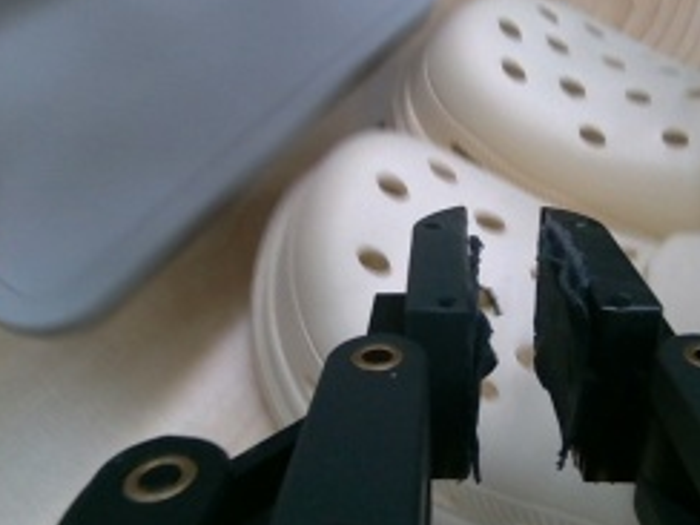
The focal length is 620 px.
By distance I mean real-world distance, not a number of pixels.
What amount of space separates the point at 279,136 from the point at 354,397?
0.206m

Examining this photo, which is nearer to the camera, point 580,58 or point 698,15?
point 580,58

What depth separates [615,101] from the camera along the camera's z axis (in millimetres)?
208

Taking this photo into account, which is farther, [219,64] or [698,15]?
[698,15]

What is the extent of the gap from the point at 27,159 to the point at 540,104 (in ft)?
0.591

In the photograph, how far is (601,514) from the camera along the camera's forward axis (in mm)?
158

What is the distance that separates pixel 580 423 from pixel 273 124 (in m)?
0.205

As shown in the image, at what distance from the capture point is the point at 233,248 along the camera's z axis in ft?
0.789

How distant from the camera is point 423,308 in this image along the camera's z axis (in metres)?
0.079

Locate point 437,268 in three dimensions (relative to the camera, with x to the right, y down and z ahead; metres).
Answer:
(0.013, 0.001, 0.089)

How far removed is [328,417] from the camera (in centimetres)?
6.6

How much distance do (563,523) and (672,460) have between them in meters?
0.108

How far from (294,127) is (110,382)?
12.1cm

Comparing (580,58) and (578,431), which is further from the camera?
(580,58)

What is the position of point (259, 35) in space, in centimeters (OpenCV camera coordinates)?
(-3.8, -9.8, 27.6)

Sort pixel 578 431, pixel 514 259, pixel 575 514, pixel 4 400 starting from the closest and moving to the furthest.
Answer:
1. pixel 578 431
2. pixel 575 514
3. pixel 514 259
4. pixel 4 400

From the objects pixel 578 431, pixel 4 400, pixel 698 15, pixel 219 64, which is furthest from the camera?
pixel 698 15

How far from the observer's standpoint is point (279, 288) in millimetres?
199

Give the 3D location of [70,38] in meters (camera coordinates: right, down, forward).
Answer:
(-0.108, -0.088, 0.261)

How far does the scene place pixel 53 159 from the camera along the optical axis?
0.236 m

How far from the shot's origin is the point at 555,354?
3.61 inches

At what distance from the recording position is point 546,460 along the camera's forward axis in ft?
0.532

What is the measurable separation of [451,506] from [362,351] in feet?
0.395
